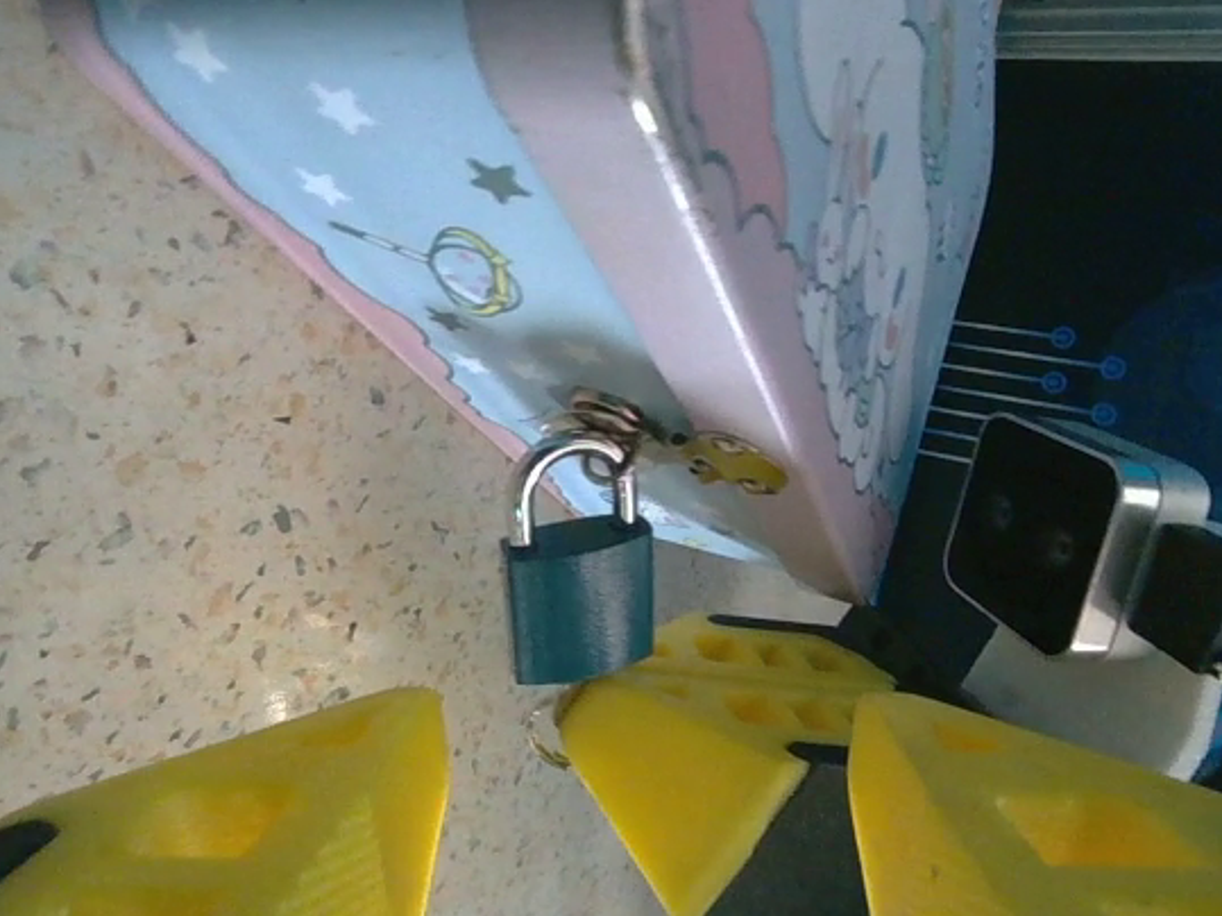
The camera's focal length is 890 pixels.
Does the small dark padlock measure under 4 cm across?
Yep.

In the photo, compared with the small dark padlock, is the pale lilac cartoon tin at pixel column 631, row 134 down or up?
up

